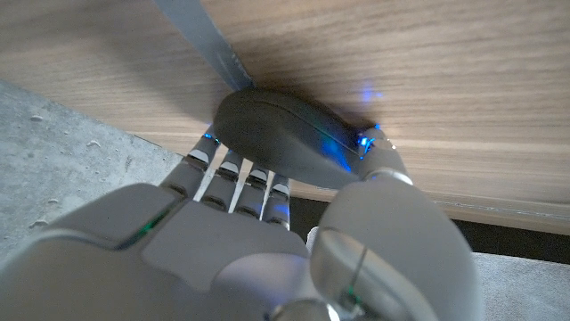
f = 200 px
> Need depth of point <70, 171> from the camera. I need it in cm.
~21.5 centimeters
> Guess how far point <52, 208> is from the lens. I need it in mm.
~204 millimeters
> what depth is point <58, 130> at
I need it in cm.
~20.4 centimeters
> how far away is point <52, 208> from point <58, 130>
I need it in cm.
~7.4 centimeters
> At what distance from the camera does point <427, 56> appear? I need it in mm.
~79 millimeters
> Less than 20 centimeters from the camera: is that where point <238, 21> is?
yes
